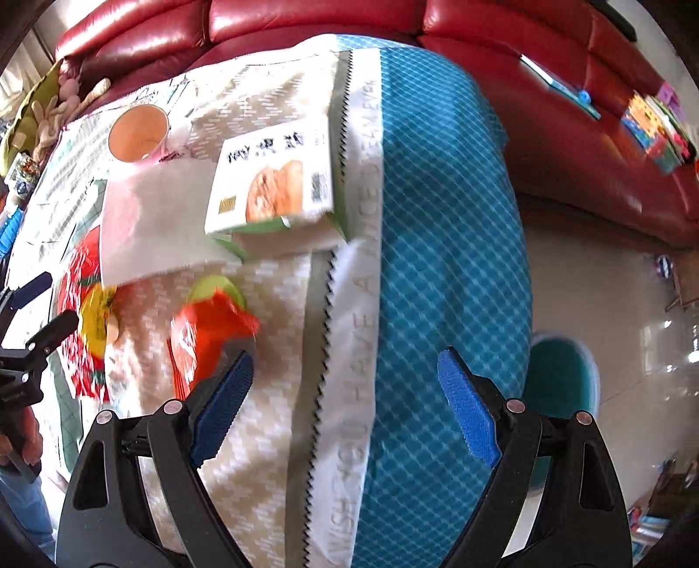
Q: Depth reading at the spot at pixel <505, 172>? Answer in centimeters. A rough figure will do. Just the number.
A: 24
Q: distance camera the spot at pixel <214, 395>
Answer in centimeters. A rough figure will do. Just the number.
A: 8
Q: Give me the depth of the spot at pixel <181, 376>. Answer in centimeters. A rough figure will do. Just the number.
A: 15
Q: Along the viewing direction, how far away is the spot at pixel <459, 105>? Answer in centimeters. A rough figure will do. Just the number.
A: 25
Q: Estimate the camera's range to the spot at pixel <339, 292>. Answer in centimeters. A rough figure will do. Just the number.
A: 21
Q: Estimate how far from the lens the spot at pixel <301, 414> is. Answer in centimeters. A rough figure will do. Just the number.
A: 18
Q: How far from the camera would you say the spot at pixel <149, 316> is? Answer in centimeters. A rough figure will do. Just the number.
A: 21
